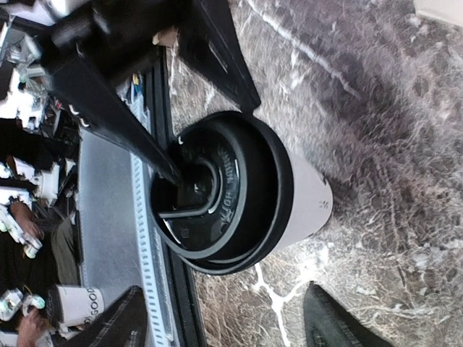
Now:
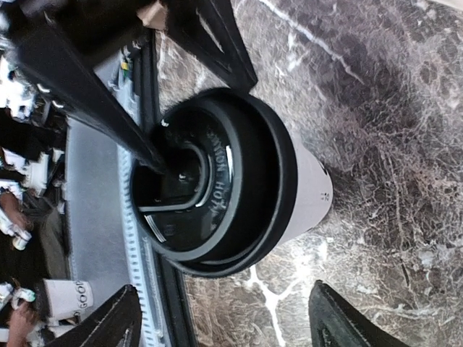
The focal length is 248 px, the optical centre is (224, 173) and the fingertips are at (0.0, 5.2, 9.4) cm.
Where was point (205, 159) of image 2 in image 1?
[217, 173]
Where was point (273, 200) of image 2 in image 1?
[273, 207]
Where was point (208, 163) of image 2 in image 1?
[219, 176]
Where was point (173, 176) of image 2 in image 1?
[189, 187]
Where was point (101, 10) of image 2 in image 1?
[124, 41]
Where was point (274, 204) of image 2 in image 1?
[274, 210]
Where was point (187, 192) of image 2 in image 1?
[201, 201]
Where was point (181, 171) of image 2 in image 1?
[195, 183]
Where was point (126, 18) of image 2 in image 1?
[145, 46]
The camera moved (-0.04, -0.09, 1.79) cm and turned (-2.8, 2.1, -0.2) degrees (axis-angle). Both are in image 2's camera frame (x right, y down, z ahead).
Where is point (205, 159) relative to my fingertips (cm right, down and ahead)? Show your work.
Match in image 1: (217, 173)
Lens distortion: small
Without the rotation = (217, 173) rotated by (2.8, -2.1, 0.2) degrees = (208, 161)
Disparity in x = 208 - 205 = 3 px, too small to triangulate
Depth ≈ 9.3 cm
Right of the camera = (x - centre x) · depth / focal length = (205 - 224) · 9.3 / 248 = -0.7 cm
Down from the camera = (y - centre y) · depth / focal length = (159 - 173) · 9.3 / 248 = -0.5 cm
Offset = (right, down, depth) - fingertips = (-0.7, -0.5, 9.3) - (0.0, 5.2, 9.4) = (-0.7, -5.7, -0.1) cm
Would closing now pinch that exact spot? no
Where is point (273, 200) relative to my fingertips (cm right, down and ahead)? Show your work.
Match in image 1: (273, 207)
Lens distortion: small
Without the rotation = (273, 207) rotated by (2.8, -2.1, 0.2) degrees = (263, 195)
Disparity in x = 263 - 273 = -10 px
Pixels from centre = 263 - 224 = 39 px
Depth = (focal length · move right - pixels from centre · move ahead) / disparity = (248 · (-0.04) - 39 · 1.79) / (-10) = (-9.92 - 69.81) / (-10) = -79.73 / (-10) = 8.0 cm
Right of the camera = (x - centre x) · depth / focal length = (273 - 224) · 8.0 / 248 = 1.6 cm
Down from the camera = (y - centre y) · depth / focal length = (200 - 173) · 8.0 / 248 = 0.9 cm
Offset = (right, down, depth) - fingertips = (1.6, 0.9, 8.0) - (0.0, 5.2, 9.4) = (1.6, -4.3, -1.4) cm
Would closing now pinch that exact spot? no
